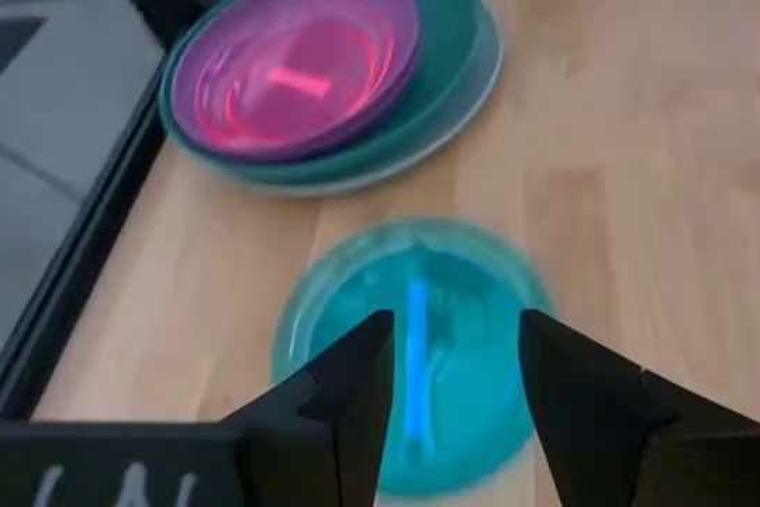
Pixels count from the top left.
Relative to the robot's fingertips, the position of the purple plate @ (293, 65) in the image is higher.
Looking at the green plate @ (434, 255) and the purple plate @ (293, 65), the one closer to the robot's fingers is the green plate.
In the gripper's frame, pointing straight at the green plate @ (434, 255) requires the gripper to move down.
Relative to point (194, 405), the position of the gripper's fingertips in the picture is higher.
